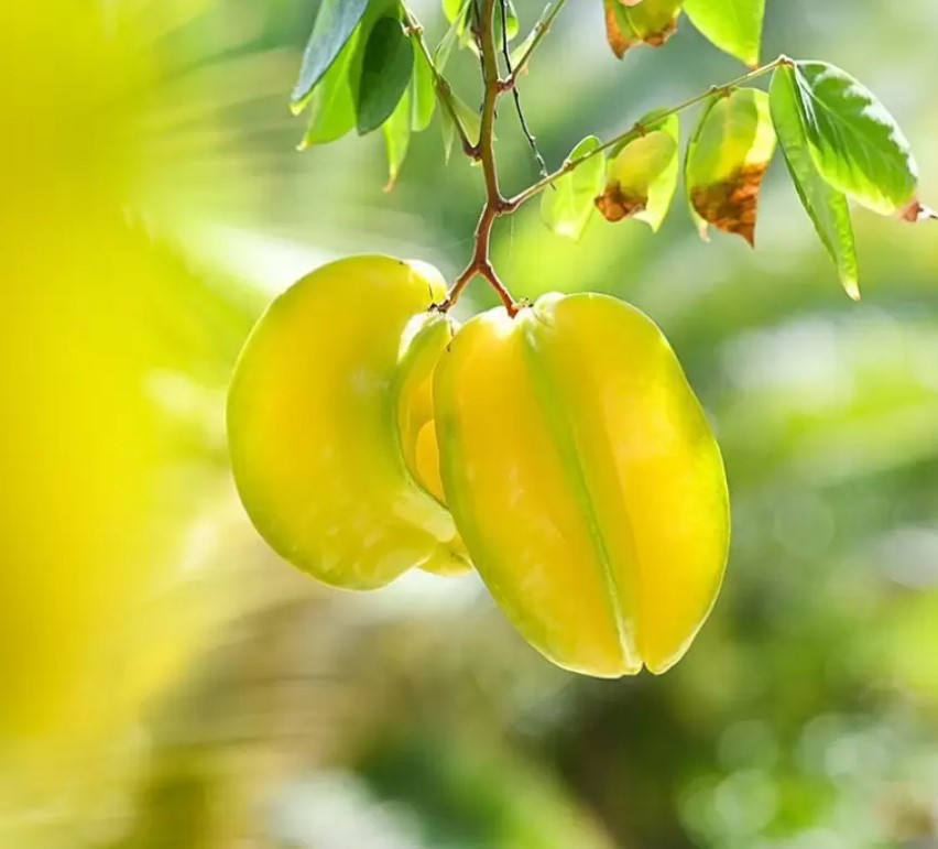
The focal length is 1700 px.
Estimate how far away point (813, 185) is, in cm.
44.0
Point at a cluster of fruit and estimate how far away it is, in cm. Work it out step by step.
Pixel: (488, 459)
Endpoints: (241, 358), (726, 556)
Apparent size = √((726 − 241)² + (556 − 358)²) = 524 px
Real size ≈ 12.9 cm
Distance from the camera = focal length × real size / apparent size = 1700 × 12.9 / 524 = 41.9 cm
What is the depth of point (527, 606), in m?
0.413
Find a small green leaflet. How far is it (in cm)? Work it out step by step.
Pixel: (811, 180)
Endpoints: (774, 74), (858, 298)
Apparent size = √((858 − 774)² + (298 − 74)²) = 239 px
Real size ≈ 6.3 cm
Distance from the camera = focal length × real size / apparent size = 1700 × 6.3 / 239 = 44.8 cm
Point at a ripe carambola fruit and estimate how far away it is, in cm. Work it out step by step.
Pixel: (582, 482)
Endpoints: (523, 311), (652, 671)
Apparent size = √((652 − 523)² + (671 − 311)²) = 382 px
Real size ≈ 9.3 cm
Distance from the camera = focal length × real size / apparent size = 1700 × 9.3 / 382 = 41.4 cm
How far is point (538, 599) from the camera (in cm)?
41.2
